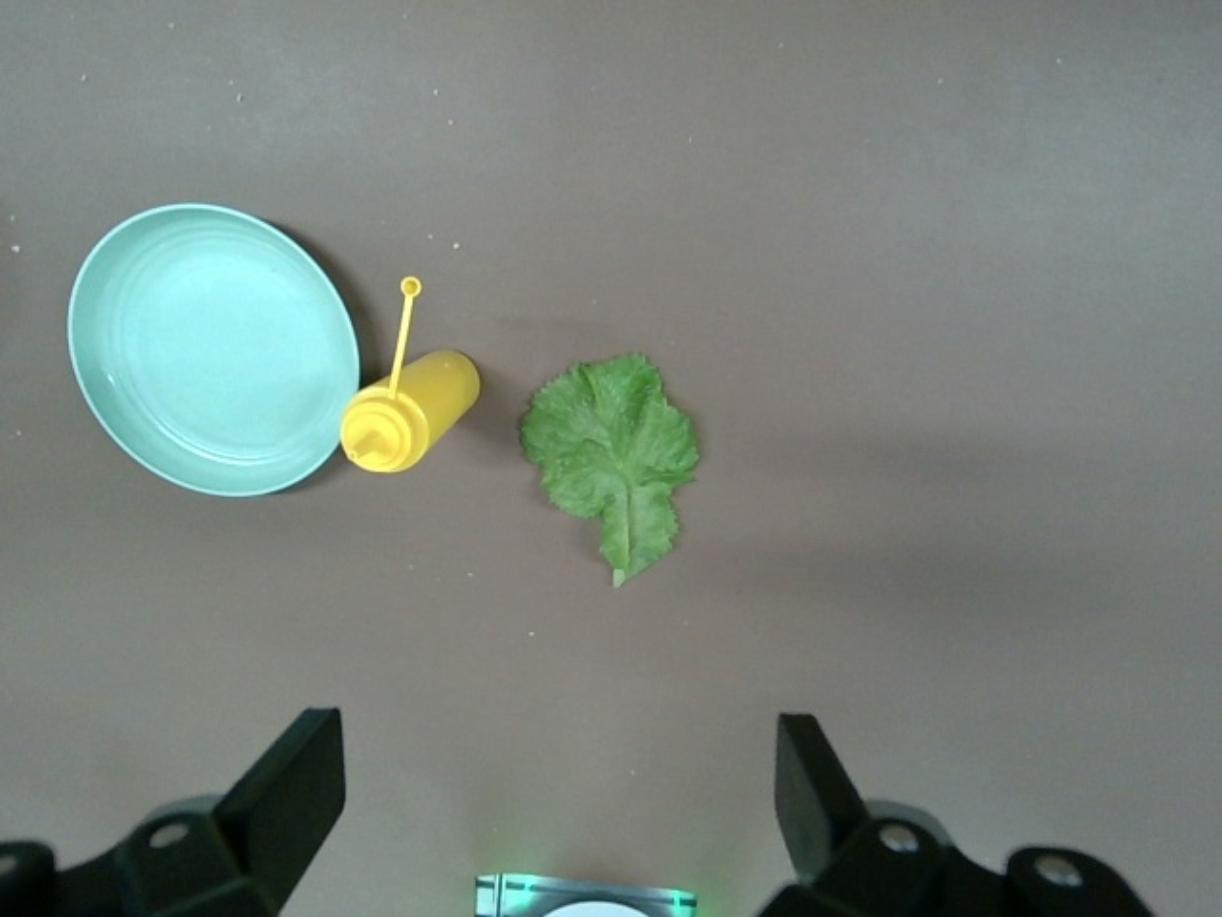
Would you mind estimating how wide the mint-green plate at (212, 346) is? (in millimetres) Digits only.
201
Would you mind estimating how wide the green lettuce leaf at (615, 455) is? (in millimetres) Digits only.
112
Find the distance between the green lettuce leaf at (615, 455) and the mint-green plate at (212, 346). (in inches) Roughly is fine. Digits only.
12
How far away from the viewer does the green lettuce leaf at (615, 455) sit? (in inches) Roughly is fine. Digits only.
21
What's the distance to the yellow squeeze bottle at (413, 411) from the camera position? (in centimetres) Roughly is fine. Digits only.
39
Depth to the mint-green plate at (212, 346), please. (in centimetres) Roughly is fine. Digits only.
52
